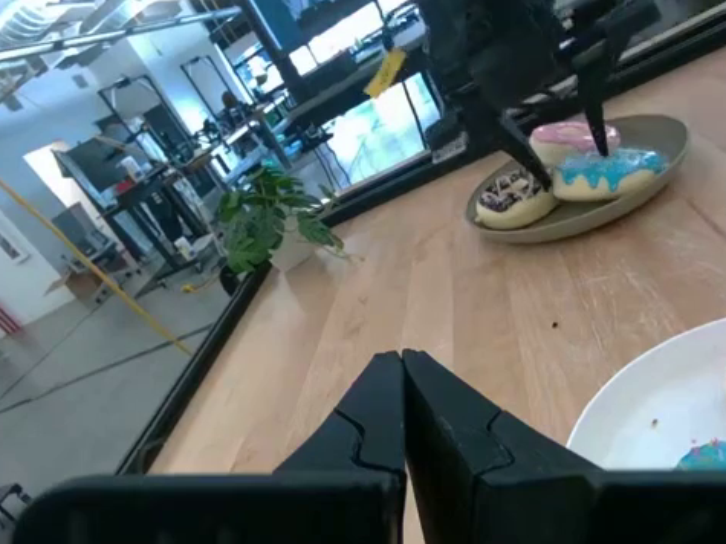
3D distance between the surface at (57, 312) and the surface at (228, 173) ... 2.3 metres
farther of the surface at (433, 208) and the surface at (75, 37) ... the surface at (75, 37)
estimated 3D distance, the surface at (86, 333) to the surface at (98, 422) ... 1.9 metres
